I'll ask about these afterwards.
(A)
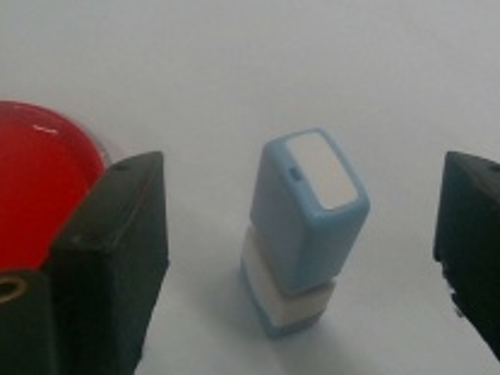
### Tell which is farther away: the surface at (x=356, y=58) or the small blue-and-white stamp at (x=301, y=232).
The surface at (x=356, y=58).

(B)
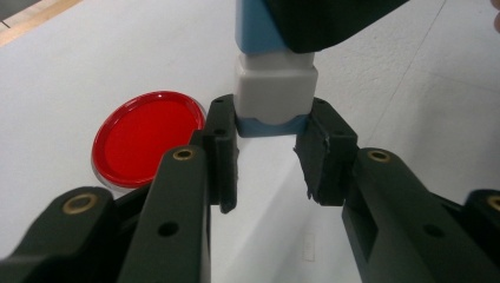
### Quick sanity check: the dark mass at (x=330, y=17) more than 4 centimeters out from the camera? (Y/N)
Y.

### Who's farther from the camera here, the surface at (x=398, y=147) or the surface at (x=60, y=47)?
The surface at (x=60, y=47).

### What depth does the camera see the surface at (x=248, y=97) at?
8.1 centimeters.

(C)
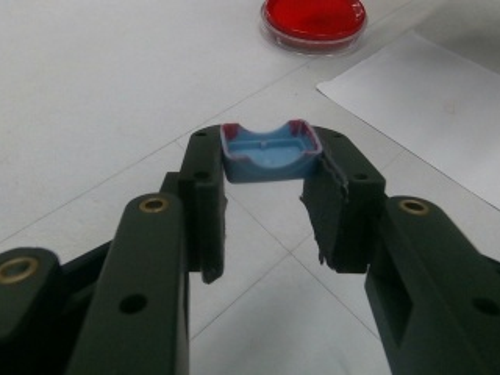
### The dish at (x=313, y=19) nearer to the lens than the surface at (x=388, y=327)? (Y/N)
N.

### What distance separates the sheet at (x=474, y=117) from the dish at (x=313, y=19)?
12.9 centimeters.

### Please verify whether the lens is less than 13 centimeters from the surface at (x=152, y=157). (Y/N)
N.

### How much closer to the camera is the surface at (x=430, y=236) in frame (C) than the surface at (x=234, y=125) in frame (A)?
11.5 centimeters.

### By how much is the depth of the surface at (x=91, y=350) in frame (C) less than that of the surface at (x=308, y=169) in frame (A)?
5.6 centimeters.

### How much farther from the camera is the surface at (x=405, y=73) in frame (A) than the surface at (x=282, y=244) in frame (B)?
7.5 centimeters.

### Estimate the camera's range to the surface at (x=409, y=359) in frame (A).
14.4 centimeters.

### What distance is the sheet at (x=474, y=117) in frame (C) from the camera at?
21.3 centimeters.

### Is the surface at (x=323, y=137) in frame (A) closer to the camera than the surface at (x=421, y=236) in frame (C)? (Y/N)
N.

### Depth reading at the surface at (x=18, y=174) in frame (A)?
15.2 centimeters.

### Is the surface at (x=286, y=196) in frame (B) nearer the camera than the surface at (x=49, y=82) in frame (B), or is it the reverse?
The surface at (x=286, y=196) in frame (B).

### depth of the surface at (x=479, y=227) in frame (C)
16.8 centimeters.

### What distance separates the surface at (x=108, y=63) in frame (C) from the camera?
23.5 centimeters.

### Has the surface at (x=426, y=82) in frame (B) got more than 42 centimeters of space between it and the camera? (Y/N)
N.

